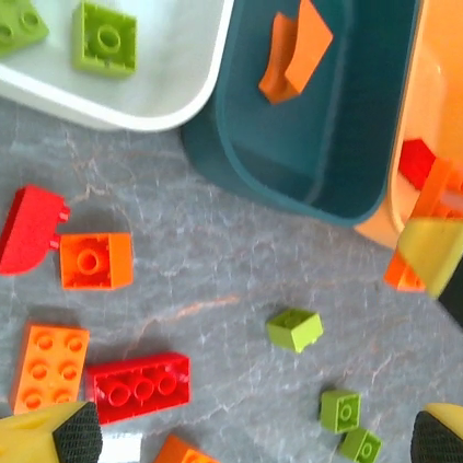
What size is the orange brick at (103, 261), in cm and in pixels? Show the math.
Real size: about 4.1 cm
Edge pixels: (60, 261), (132, 261)
Size in the image = 132 - 60 = 72 px
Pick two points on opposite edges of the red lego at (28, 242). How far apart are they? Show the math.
Real size: about 4.4 cm
Edge pixels: (18, 273), (46, 191)
Size in the image = sqrt((46 - 18)^2 + (273 - 191)^2) = 87 px
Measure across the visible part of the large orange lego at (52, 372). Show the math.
Real size: about 3.3 cm
Edge pixels: (18, 365), (80, 378)
Size in the image = sqrt((80 - 18)^2 + (378 - 365)^2) = 63 px
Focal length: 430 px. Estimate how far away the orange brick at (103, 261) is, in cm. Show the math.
Distance = focal length * real size / size in the image = 430 * 4.1 / 72 = 24.5 cm
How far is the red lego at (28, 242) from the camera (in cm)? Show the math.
Distance = focal length * real size / size in the image = 430 * 4.4 / 87 = 21.7 cm
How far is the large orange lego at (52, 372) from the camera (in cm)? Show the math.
Distance = focal length * real size / size in the image = 430 * 3.3 / 63 = 22.5 cm
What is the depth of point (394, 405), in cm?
47.3
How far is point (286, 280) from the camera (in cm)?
36.5
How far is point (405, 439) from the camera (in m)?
0.490
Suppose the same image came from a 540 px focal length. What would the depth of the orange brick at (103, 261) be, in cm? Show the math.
Distance = focal length * real size / size in the image = 540 * 4.1 / 72 = 30.8 cm
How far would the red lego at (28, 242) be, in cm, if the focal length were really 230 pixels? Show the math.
Distance = focal length * real size / size in the image = 230 * 4.4 / 87 = 11.6 cm
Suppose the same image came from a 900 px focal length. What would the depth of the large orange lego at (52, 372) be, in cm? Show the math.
Distance = focal length * real size / size in the image = 900 * 3.3 / 63 = 47.1 cm
